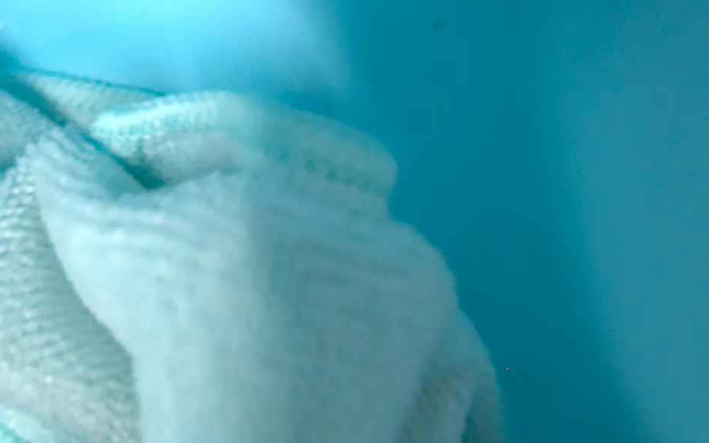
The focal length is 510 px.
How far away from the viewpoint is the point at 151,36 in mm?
99

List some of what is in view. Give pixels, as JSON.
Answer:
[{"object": "crumpled white woven cloth", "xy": [135, 272]}]

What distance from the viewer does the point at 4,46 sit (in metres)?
0.092

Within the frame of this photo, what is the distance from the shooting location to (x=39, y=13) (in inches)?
3.63

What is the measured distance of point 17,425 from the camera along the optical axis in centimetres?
8.2
